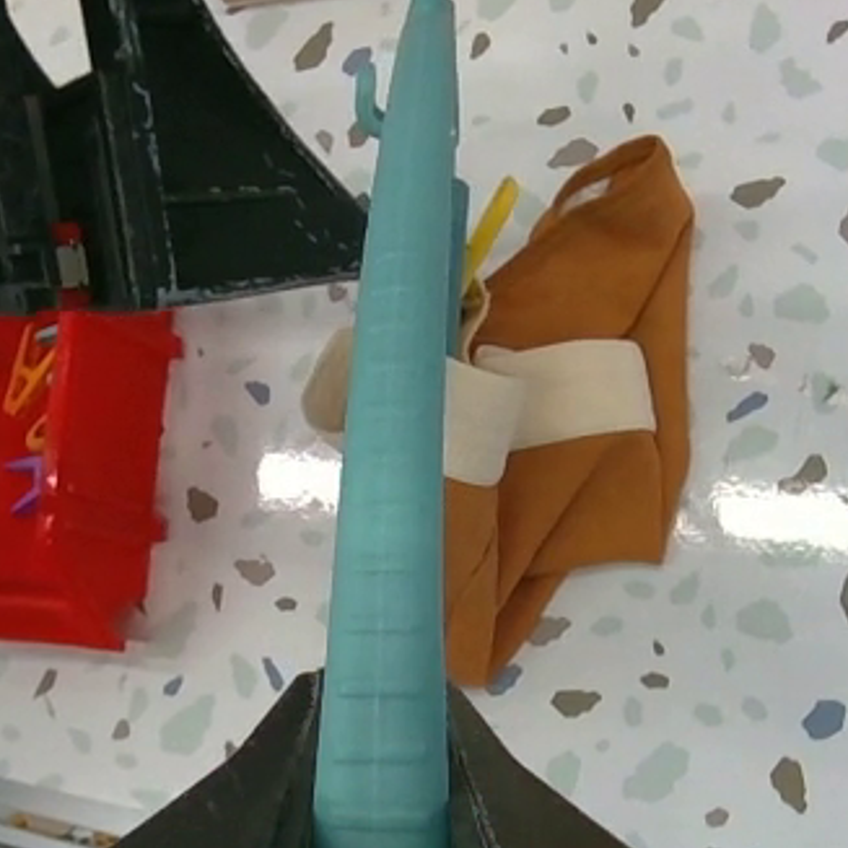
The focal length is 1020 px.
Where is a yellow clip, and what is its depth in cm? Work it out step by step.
Location: (32, 341)
Endpoints: (21, 408), (42, 328)
Size in the image = √((42 − 21)² + (408 − 328)²) = 83 px
True size ≈ 4.2 cm
Depth = focal length × true size / size in the image = 1020 × 4.2 / 83 = 51.6 cm
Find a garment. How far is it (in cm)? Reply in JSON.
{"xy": [566, 411], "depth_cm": 38.8}
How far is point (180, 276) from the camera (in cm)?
24.0
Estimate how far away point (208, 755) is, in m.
0.46
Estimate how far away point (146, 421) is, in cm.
47.6
